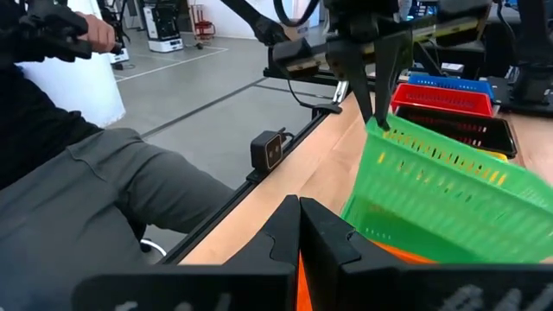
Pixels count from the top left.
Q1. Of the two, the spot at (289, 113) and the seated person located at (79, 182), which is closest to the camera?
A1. seated person located at (79, 182)

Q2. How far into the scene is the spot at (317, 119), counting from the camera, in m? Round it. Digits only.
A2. 0.58

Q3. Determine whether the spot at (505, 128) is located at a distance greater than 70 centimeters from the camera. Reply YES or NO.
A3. NO.

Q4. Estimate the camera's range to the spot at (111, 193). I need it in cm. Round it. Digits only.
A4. 60

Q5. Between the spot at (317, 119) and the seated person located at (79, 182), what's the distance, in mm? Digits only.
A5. 512

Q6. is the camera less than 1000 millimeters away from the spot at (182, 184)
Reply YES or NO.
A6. YES.

